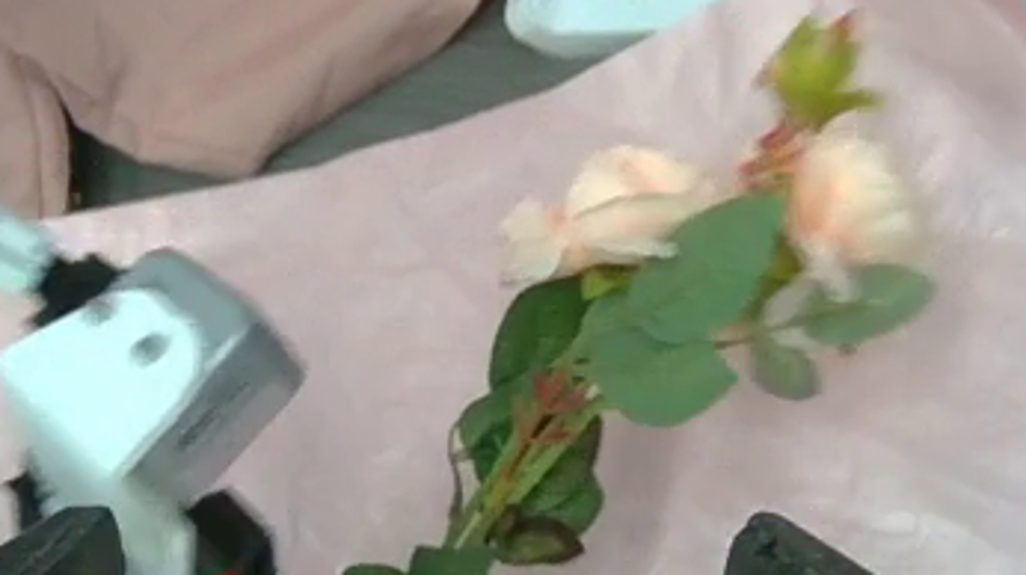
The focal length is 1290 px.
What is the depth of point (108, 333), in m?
0.258
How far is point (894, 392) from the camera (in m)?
0.465
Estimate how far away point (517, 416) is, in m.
0.381
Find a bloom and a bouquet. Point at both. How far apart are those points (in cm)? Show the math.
Bloom: pixel (849, 208), depth ≈ 36.0 cm
Bouquet: pixel (701, 274), depth ≈ 35.2 cm
Offset across the image ≈ 4.8 cm
Depth offset = 36.0 - 35.2 = 0.8 cm
Straight-line distance = √(offset across the image² + depth offset²) = √(4.8² + 0.8²) = 4.9 cm
